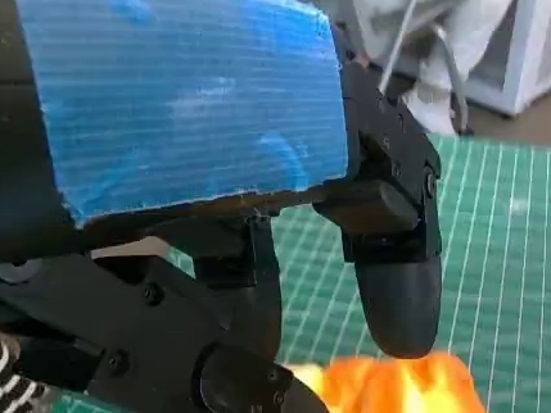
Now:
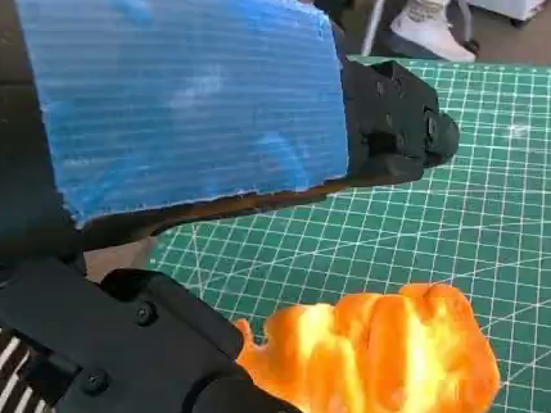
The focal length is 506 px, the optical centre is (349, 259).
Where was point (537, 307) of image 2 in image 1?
[539, 383]
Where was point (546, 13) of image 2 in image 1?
[535, 111]
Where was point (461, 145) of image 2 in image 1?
[461, 214]
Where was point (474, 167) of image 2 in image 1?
[474, 238]
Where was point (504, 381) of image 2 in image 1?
out of view
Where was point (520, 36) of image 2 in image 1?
[511, 129]
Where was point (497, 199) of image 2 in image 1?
[497, 270]
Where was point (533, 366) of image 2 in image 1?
out of view
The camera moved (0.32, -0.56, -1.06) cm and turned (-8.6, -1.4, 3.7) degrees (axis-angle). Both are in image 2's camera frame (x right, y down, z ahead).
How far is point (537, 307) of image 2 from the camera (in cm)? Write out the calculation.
In image 1: (539, 383)
Lens distortion: small
Corrected for the turn = (539, 383) rotated by (8.6, 1.4, -3.7) degrees = (554, 293)
Shift in x = 554 - 537 = 17 px
Pixels from centre = 554 - 349 = 205 px
Depth = (focal length * move right - pixels from centre * move ahead) / shift = (506 * 0.32 - 205 * (-1.06)) / 17 = (161.92 - (-217.3)) / 17 = 379.22 / 17 = 22.3 cm
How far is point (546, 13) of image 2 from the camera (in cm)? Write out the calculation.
In image 1: (535, 111)
Lens distortion: small
Corrected for the turn = (535, 111) rotated by (8.6, 1.4, -3.7) degrees = (548, 9)
Shift in y = 9 - 13 = -4 px, too small to triangulate
Depth by eye: about 149.5 cm
